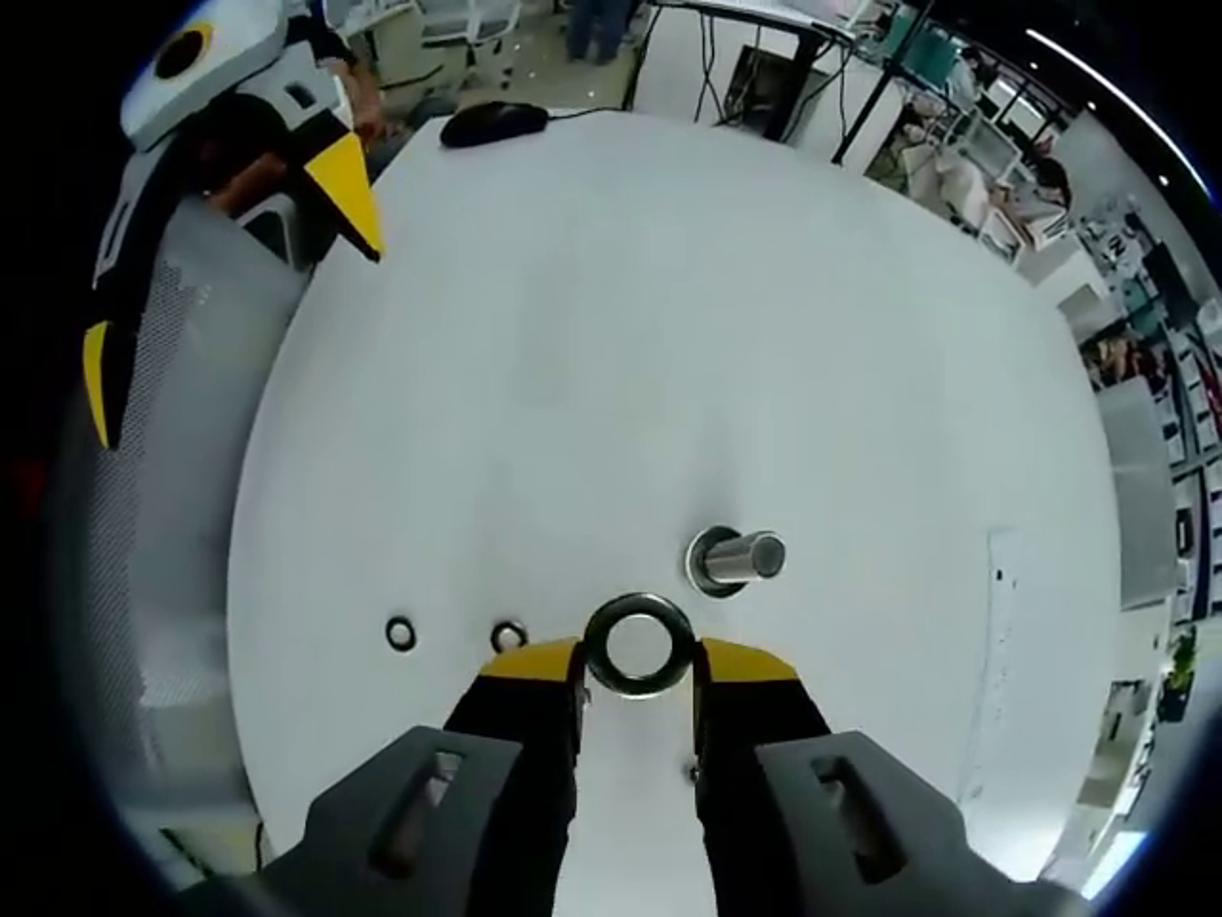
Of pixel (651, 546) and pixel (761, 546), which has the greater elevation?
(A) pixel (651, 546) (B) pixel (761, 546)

B

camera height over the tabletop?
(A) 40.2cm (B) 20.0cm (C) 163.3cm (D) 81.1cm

B

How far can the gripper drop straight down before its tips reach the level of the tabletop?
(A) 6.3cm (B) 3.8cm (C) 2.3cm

A

